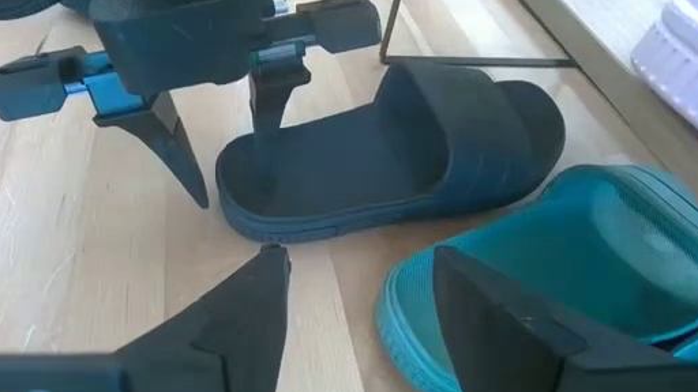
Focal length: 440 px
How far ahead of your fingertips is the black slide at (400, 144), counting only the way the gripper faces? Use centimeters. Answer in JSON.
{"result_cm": 18.8}
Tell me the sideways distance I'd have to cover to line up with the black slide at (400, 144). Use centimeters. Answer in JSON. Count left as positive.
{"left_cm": -3.8}
